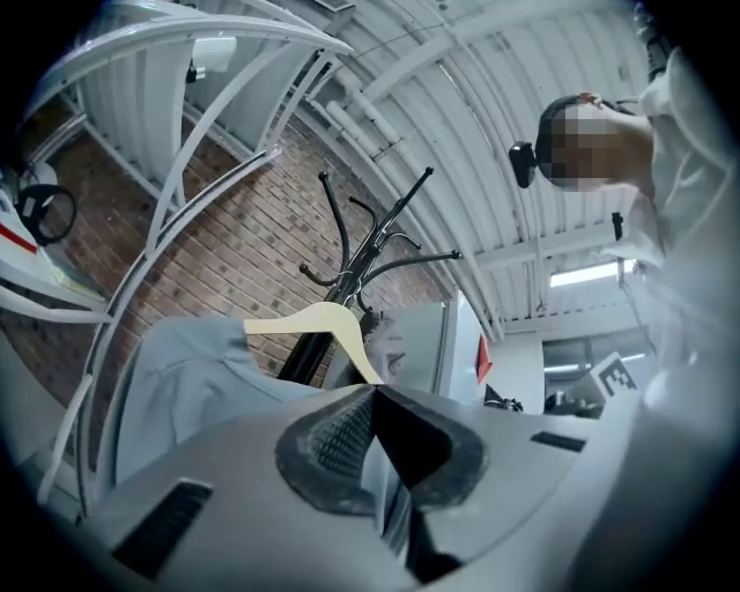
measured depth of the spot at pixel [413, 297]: 1.51 m.
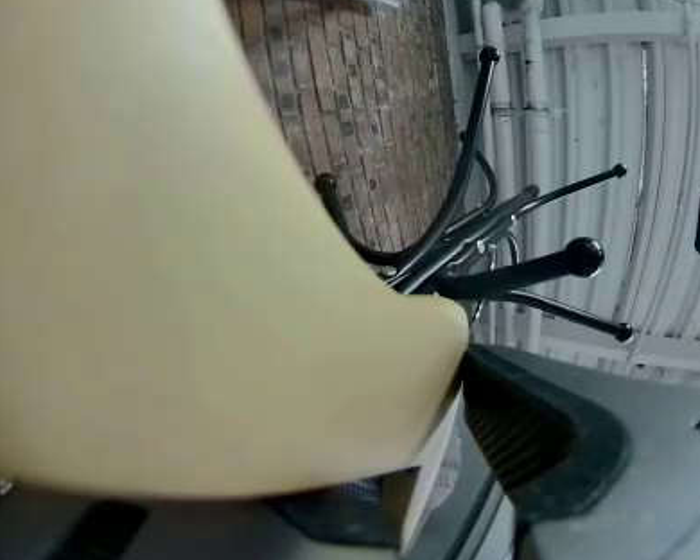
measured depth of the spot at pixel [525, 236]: 1.22 m.
